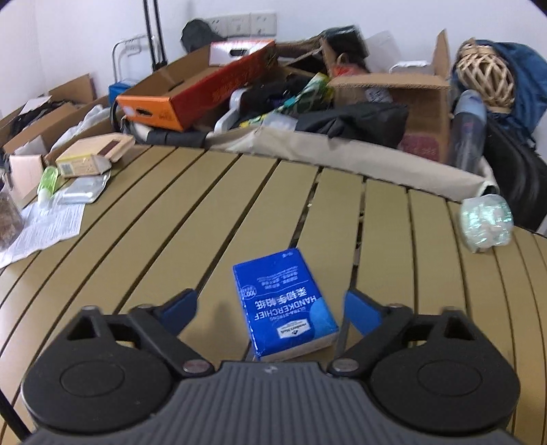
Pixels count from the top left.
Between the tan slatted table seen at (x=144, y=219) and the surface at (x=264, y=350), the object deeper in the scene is the tan slatted table seen at (x=144, y=219).
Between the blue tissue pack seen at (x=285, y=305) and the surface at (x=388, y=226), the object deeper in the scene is the surface at (x=388, y=226).
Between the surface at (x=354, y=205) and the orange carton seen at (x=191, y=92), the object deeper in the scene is the orange carton seen at (x=191, y=92).
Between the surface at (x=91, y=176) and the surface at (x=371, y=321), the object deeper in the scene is the surface at (x=91, y=176).
